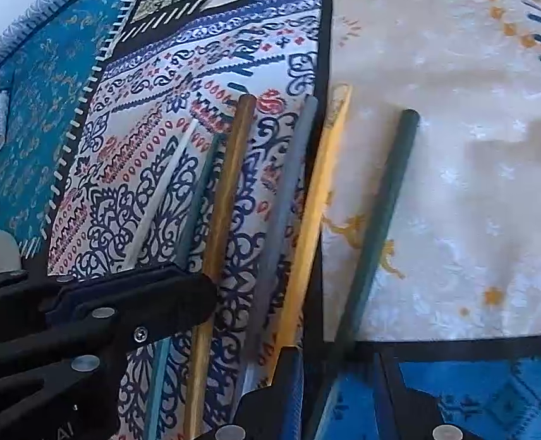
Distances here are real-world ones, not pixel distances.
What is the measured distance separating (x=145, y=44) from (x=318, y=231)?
197 millimetres

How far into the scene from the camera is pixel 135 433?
149 mm

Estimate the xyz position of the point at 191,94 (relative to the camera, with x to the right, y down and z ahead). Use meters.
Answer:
(-0.043, -0.066, 0.195)

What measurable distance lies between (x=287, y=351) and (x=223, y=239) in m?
0.06

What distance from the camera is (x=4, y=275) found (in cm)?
12.7

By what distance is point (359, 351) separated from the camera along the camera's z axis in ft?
0.40

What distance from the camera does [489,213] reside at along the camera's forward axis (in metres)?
0.12

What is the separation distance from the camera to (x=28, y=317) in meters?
0.12

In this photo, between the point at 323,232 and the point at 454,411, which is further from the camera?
the point at 323,232

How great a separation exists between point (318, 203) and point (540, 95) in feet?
0.33

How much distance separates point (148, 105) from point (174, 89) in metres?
0.02

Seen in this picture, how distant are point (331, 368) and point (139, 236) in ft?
0.36

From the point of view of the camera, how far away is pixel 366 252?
0.13 meters

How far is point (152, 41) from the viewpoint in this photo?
24.2 centimetres

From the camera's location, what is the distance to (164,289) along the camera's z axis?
0.385 feet

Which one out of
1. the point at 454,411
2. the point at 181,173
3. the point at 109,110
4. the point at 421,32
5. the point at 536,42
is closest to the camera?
the point at 454,411

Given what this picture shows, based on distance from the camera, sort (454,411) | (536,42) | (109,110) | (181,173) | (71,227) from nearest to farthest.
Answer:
(454,411) → (536,42) → (181,173) → (71,227) → (109,110)

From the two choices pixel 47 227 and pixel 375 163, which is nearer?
pixel 375 163

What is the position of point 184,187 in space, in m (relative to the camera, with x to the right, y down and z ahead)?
(-0.040, -0.015, 0.178)

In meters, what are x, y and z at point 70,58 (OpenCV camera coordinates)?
(-0.184, -0.148, 0.298)

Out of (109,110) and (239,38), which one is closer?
(239,38)

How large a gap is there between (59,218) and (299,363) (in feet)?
0.60

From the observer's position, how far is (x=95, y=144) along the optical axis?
8.93 inches
